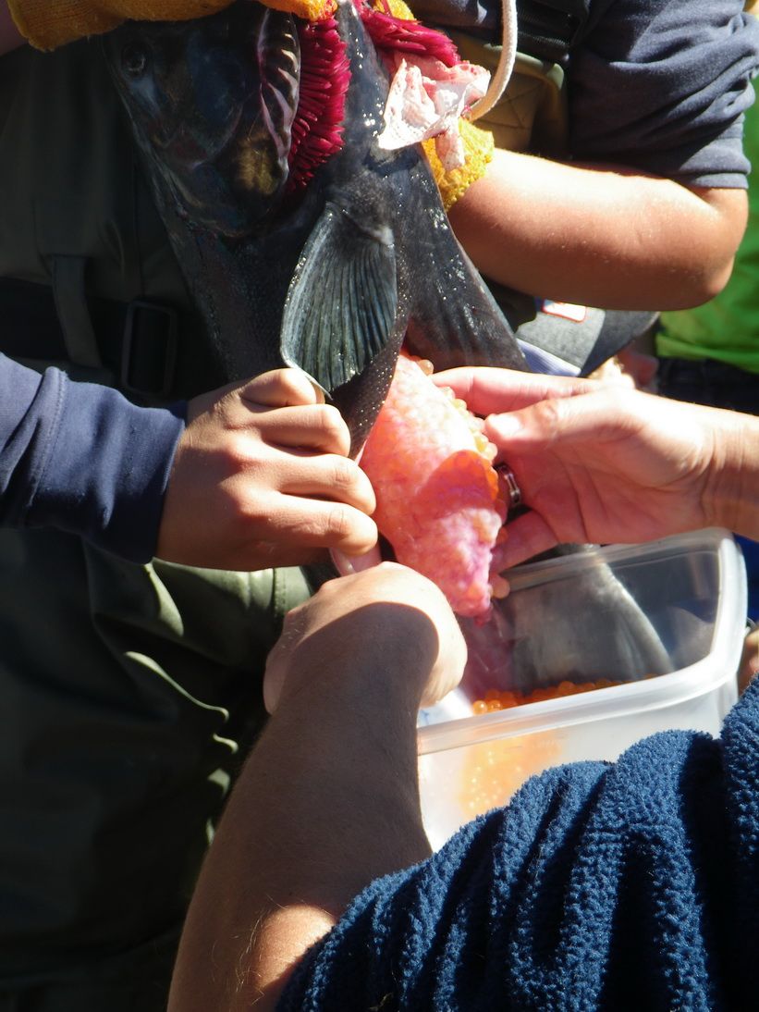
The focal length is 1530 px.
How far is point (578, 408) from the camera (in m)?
0.939
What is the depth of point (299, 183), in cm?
82.6
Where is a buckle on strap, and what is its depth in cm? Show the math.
Position in the image: (149, 349)
Opposite edges: (148, 393), (151, 302)
Apparent size = sqrt((151 - 148)**2 + (393 - 302)**2) = 91 px
True size ~ 5.3 cm
Depth = focal length * true size / apparent size = 1530 * 5.3 / 91 = 89.1 cm
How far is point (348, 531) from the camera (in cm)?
82.5
